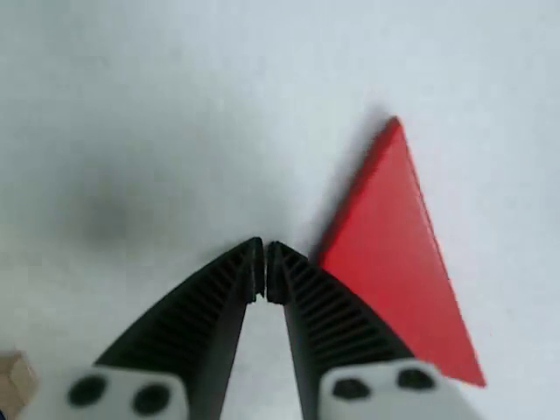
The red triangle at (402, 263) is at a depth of 135 millimeters.
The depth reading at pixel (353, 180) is 124 millimeters.
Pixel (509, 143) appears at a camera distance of 119 millimeters.
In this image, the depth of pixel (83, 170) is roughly 120 millimeters.
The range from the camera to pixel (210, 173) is 119 millimeters.
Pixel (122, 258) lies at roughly 133 millimeters from the camera.
